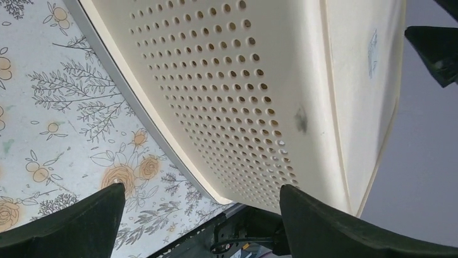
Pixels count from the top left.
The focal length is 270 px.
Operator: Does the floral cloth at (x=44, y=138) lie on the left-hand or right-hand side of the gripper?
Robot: I'd say left.
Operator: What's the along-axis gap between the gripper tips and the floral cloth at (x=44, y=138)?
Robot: 7.6 centimetres from the fingertips.
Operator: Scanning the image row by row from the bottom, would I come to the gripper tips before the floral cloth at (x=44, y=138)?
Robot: Yes.
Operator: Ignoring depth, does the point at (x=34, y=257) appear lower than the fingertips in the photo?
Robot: Yes.
